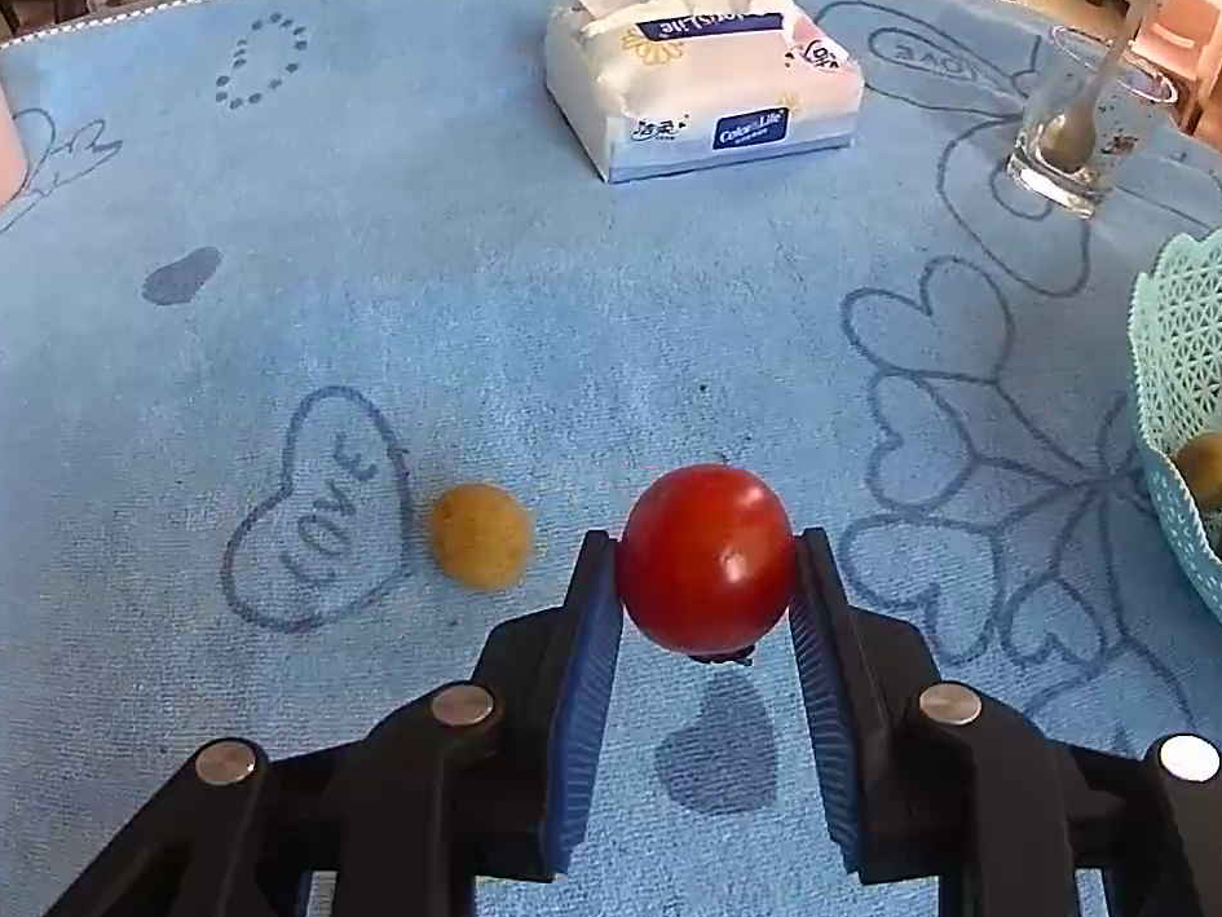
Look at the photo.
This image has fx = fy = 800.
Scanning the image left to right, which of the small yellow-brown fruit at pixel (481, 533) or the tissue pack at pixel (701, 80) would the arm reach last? the tissue pack
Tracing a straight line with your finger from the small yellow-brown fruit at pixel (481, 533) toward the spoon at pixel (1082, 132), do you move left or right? right
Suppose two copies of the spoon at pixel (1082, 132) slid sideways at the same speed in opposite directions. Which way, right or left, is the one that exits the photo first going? right
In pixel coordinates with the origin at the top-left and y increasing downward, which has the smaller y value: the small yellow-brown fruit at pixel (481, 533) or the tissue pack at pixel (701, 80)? the tissue pack
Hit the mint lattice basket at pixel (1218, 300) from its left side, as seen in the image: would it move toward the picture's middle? no
